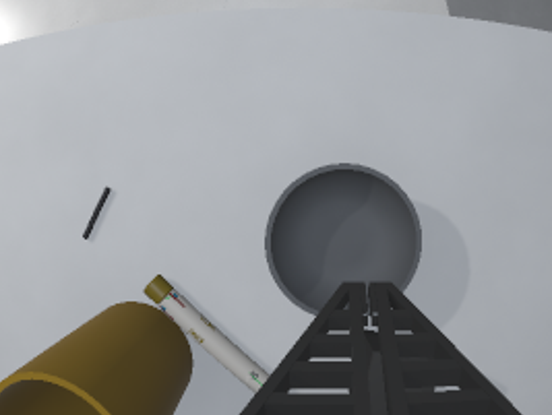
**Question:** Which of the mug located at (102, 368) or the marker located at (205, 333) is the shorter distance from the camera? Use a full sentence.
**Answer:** Comparing the mug located at (102, 368) and the marker located at (205, 333), the smaller distance from the camera belongs to the mug.

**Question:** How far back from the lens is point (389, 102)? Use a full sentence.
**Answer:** Point (389, 102) appears at a camera distance of 248 mm.

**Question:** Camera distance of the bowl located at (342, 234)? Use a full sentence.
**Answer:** The bowl located at (342, 234) is at a depth of 247 mm.

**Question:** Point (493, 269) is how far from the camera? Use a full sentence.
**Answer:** The depth of point (493, 269) is 249 mm.

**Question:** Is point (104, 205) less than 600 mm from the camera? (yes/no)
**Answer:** yes

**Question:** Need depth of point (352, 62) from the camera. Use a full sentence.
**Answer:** From the lens, point (352, 62) is about 248 mm away.

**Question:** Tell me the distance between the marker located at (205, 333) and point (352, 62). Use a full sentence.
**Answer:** The Euclidean distance from the marker located at (205, 333) to point (352, 62) measures 175 mm.

